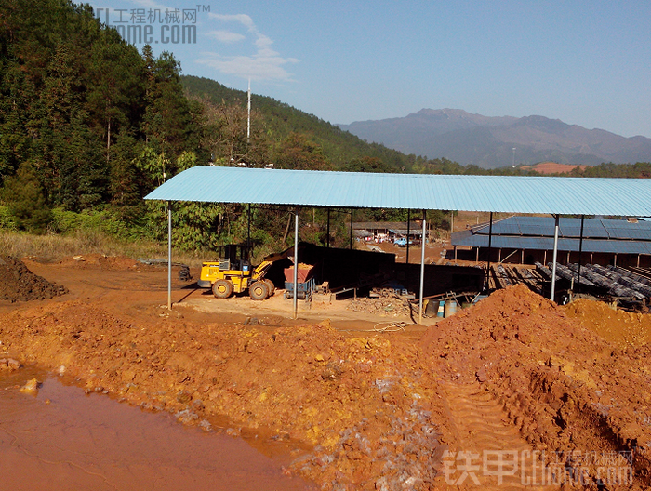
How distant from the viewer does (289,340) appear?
40.8ft

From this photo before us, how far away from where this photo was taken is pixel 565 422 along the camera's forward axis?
871 centimetres

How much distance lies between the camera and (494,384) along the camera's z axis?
426 inches

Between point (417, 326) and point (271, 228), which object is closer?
point (417, 326)

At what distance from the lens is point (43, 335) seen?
1410cm

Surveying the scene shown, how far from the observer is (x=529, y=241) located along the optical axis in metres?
37.2

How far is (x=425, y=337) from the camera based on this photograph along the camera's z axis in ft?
44.2

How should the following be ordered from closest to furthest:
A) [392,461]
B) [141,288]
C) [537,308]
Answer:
[392,461], [537,308], [141,288]

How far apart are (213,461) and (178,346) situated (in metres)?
5.00

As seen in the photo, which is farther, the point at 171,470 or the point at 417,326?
the point at 417,326

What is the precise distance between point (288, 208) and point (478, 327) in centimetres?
2543

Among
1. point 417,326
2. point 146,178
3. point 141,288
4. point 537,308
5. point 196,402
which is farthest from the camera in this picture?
point 146,178

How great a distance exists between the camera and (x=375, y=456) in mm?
8344

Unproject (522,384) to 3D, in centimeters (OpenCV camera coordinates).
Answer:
(426, 301, 1034)

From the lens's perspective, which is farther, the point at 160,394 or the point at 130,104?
the point at 130,104

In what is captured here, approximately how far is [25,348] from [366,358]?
32.3 feet

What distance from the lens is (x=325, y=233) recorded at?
127ft

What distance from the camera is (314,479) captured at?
8.01 m

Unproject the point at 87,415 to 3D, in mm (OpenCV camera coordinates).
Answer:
(-5106, 3647, 10250)

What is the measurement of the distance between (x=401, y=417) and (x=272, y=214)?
30433mm

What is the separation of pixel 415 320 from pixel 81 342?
1061cm

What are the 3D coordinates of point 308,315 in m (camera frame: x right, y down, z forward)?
(-0.63, 2.56, 17.42)

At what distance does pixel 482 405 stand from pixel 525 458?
192cm
